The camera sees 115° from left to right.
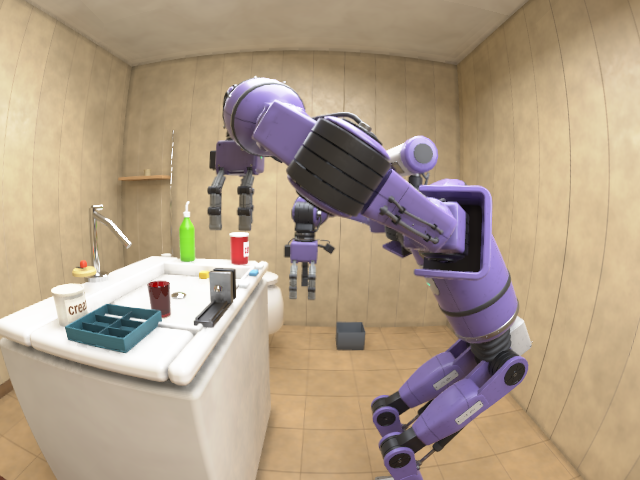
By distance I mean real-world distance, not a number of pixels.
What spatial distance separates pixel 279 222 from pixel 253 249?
1.109 ft

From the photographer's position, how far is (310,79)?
2.59m

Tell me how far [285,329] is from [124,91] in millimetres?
2819

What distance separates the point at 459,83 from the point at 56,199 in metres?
3.56

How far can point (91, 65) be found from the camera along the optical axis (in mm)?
1933

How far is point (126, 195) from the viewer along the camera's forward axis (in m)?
2.73

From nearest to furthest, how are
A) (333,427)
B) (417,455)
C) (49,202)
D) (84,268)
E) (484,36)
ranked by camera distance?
(84,268)
(417,455)
(333,427)
(49,202)
(484,36)

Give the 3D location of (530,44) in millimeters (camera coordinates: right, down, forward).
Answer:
(1308, -1215, 1417)

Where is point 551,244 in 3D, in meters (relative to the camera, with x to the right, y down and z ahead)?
(1.272, 0.025, 1.435)

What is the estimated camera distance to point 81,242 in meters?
2.14

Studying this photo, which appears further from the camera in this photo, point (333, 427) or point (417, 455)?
point (333, 427)

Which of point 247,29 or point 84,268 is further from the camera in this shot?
point 247,29

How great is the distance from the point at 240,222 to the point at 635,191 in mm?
1457

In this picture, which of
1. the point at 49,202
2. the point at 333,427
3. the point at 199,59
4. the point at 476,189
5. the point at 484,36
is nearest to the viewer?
the point at 476,189

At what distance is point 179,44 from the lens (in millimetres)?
2252

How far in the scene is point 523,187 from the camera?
67.35 inches

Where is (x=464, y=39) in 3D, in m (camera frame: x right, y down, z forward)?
(1.165, -1.617, 2.038)

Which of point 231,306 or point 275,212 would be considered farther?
point 275,212

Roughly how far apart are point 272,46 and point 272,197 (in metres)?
1.38

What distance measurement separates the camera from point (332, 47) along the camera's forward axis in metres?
2.48

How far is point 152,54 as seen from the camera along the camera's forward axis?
2359 mm

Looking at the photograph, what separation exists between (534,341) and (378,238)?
159.4 cm

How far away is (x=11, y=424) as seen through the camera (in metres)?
0.95
